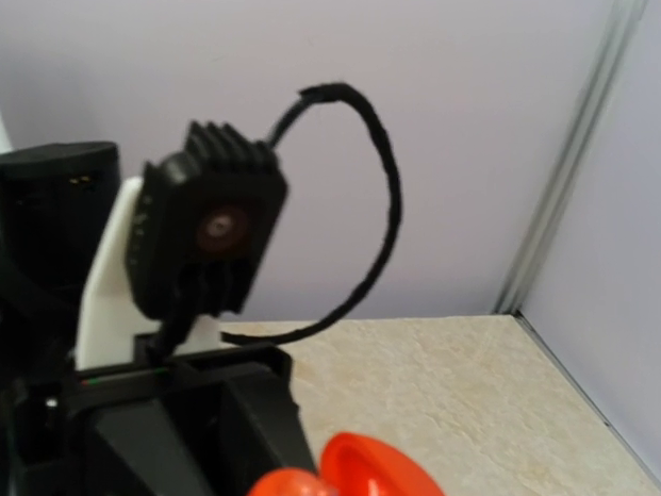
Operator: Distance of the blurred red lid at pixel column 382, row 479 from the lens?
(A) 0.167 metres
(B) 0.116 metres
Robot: (B)
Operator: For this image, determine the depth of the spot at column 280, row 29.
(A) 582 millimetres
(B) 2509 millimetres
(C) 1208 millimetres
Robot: (A)
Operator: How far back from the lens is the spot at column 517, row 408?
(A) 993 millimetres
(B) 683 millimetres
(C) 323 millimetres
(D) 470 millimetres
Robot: (B)
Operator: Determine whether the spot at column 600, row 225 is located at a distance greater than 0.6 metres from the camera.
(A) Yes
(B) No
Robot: (A)
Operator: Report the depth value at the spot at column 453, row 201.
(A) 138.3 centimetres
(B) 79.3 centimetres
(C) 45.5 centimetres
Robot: (B)
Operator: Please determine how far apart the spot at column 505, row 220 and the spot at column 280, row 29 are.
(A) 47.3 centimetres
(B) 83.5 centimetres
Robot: (A)
